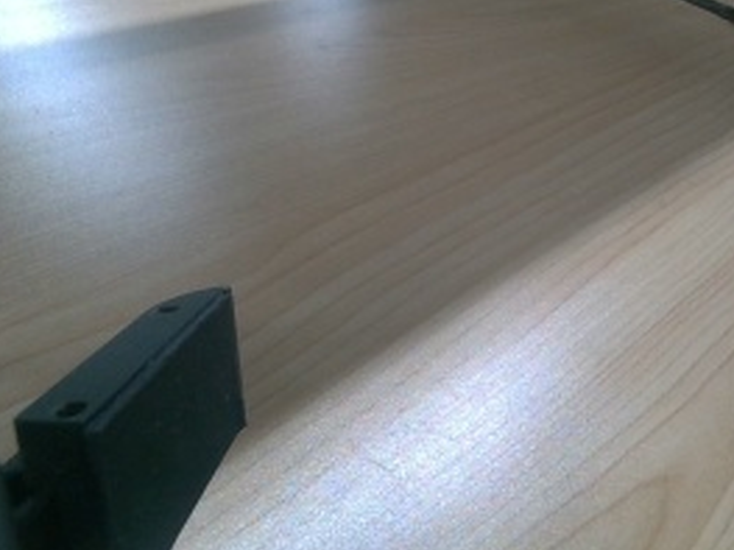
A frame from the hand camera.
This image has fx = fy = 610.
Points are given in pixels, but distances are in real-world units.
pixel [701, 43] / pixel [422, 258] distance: 262 millimetres.
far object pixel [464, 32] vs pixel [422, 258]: Pixel [464, 32].
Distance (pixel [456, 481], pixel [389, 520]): 19 millimetres.
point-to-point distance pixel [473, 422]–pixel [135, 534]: 106 millimetres.
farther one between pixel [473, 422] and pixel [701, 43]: Pixel [701, 43].
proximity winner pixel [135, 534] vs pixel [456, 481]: Pixel [135, 534].
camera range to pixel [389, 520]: 139 millimetres.
